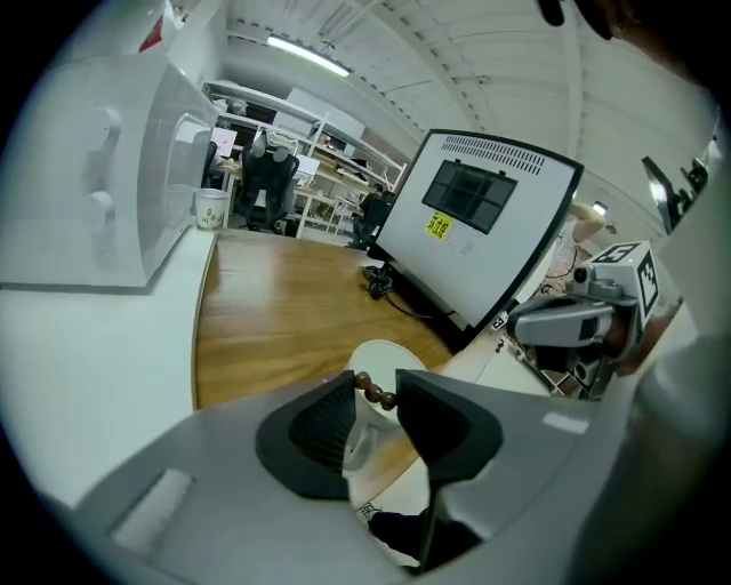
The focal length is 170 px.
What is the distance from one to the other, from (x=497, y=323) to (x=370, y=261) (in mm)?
591

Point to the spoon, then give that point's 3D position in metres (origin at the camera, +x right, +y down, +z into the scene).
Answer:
(375, 391), at (0.004, 0.069, 0.110)

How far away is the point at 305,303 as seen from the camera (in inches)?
11.90

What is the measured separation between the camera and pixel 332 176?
99.49 inches

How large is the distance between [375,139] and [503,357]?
4.75m

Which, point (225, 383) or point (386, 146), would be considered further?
point (386, 146)

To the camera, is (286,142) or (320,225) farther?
(320,225)

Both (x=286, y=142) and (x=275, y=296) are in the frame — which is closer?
(x=275, y=296)

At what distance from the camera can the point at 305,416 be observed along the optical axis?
0.06 m

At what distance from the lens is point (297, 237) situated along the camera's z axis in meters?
2.05

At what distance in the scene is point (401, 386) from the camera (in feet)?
0.34

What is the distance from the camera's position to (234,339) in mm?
182

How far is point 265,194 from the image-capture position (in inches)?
51.10

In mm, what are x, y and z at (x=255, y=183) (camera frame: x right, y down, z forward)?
(-992, -937, 1191)

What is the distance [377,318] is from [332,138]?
3372 mm

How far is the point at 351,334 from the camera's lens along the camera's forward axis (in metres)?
0.29

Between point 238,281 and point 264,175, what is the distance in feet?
4.83

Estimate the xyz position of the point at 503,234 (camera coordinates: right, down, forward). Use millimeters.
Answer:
(266, -113, 286)
